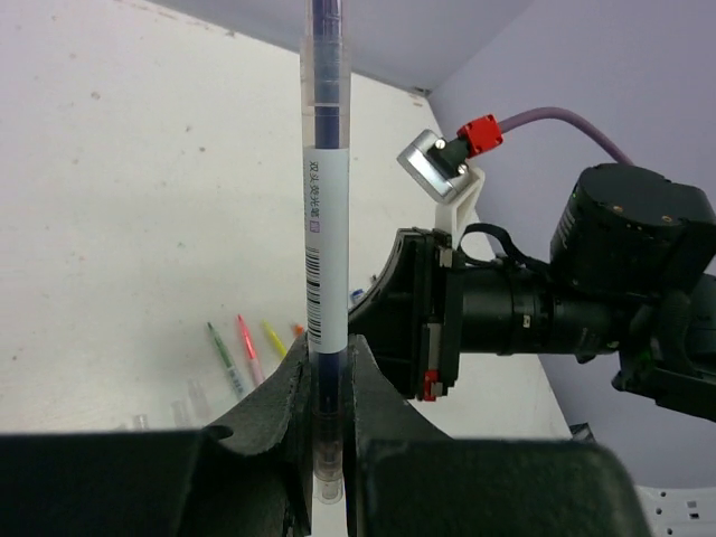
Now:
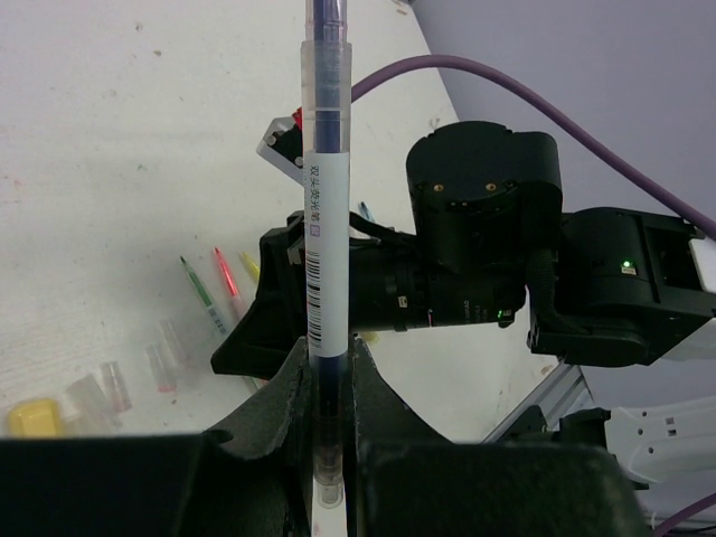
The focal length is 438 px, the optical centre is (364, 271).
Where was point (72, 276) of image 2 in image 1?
[116, 338]
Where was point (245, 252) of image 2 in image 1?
[265, 320]
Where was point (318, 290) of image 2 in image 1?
moved
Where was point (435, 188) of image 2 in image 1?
moved
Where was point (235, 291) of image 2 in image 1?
[253, 355]
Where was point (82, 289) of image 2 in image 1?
[123, 349]
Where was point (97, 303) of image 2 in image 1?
[134, 362]
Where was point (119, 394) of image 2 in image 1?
hidden
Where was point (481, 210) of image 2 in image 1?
moved
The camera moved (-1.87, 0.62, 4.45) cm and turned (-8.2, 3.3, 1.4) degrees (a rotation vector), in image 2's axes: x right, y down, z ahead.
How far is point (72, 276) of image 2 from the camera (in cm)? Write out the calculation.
Same point in image 1: (116, 338)
Lens distortion: small
Without the rotation = (116, 338) rotated by (8.2, -3.3, -1.4) degrees = (86, 282)
Parallax in x = 86 - 72 = 14 px
Pixels from centre = 86 - 364 = -278 px
Depth = (focal length * move right - pixels from centre * move ahead) / parallax = (438 * (-1.87) - (-278) * 4.45) / 14 = (-819.06 - (-1237.1)) / 14 = 418.04 / 14 = 29.9 cm
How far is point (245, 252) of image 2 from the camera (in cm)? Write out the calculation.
Same point in image 1: (265, 320)
Lens distortion: small
Without the rotation = (265, 320) rotated by (8.2, -3.3, -1.4) degrees = (239, 260)
Parallax in y = 260 - 252 = 8 px, too small to triangulate
Depth ~ 39.2 cm
